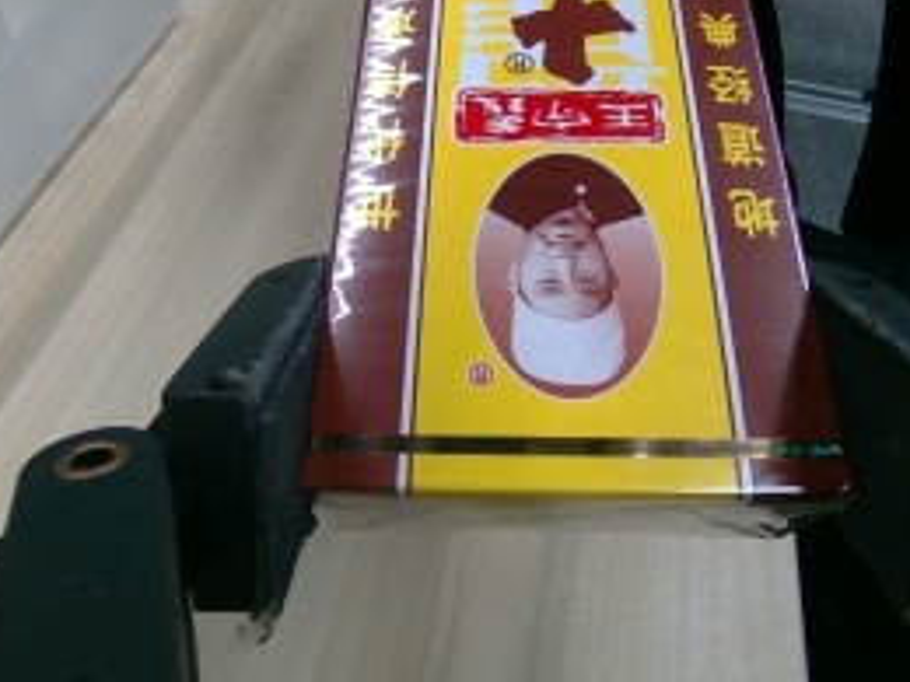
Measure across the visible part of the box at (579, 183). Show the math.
Actual span ≈ 5.6 cm
Edge pixels: (345, 177), (786, 189)
Apparent span = √((786 - 345)² + (189 - 177)²) = 441 px
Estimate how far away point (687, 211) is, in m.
0.09
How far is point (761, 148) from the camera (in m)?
0.10
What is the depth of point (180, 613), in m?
0.05
